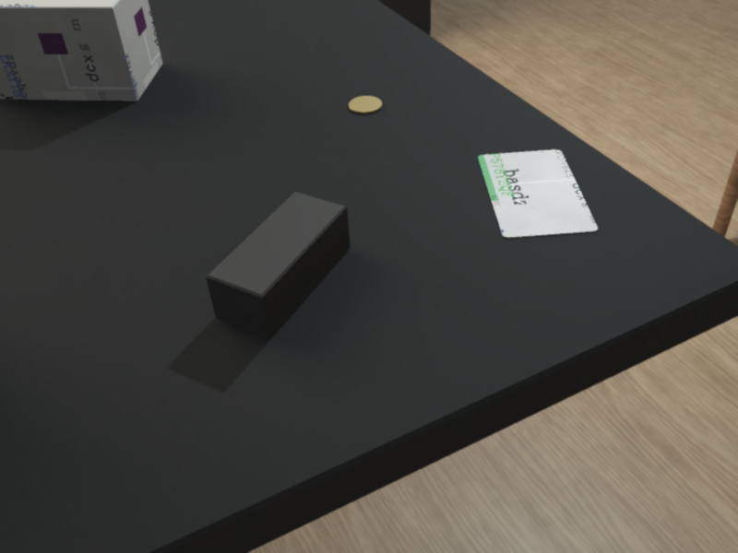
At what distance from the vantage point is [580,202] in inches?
17.80

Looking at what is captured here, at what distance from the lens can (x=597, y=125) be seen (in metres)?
1.984

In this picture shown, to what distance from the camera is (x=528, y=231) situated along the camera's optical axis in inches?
17.05

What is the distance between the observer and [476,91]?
56.1 cm

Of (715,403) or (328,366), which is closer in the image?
(328,366)

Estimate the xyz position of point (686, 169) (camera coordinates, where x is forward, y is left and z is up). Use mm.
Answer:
(1819, -752, 254)

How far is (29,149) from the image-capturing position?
0.525 metres

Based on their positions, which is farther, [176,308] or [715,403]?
[715,403]

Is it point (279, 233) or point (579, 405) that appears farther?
point (579, 405)

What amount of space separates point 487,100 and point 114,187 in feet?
0.862

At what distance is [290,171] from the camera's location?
491mm

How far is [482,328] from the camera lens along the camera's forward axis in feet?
1.242

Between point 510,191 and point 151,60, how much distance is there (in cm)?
30.7

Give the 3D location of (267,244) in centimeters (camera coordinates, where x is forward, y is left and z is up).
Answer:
(38.8, 5.1, 1.6)

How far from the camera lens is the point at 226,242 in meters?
0.439

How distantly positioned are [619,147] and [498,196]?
1567 millimetres
